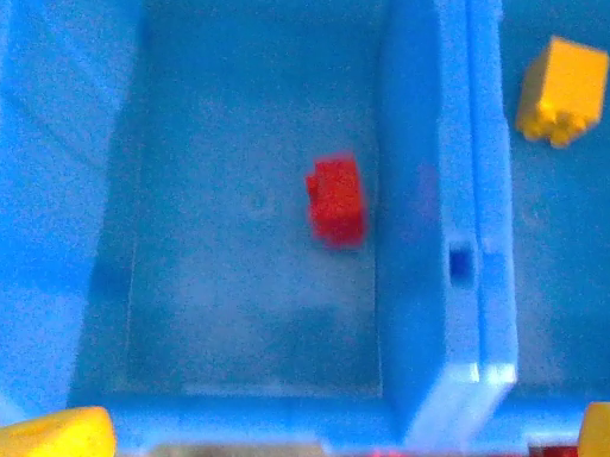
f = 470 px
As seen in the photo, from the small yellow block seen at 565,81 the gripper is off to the left.
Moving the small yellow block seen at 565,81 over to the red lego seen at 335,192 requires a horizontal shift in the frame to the left.
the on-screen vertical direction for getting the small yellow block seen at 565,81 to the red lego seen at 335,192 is down
